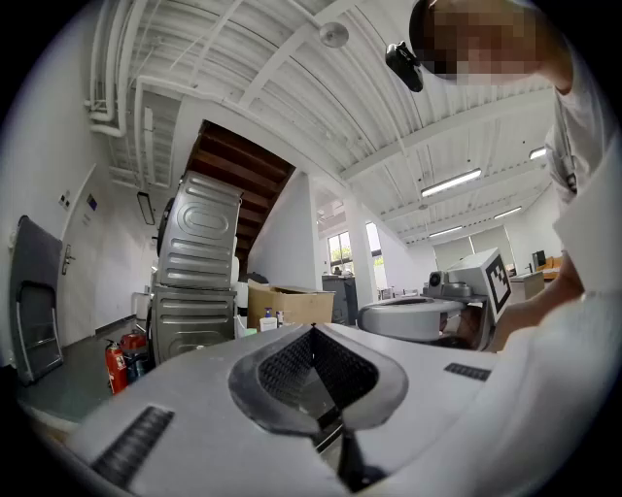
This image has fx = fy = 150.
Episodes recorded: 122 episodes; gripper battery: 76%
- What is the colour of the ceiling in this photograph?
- White
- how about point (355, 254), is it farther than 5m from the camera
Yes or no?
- no
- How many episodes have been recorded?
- 122 episodes
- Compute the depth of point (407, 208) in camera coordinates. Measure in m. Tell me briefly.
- The camera sees point (407, 208) at a depth of 3.20m.
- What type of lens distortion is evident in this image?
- Fisheye (wide-angle) distortion
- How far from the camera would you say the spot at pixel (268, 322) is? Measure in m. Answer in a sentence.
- Along the camera's viewing axis, the spot at pixel (268, 322) is 0.72m out.
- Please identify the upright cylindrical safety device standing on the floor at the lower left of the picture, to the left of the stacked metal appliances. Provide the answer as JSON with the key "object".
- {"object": "fire extinguisher"}
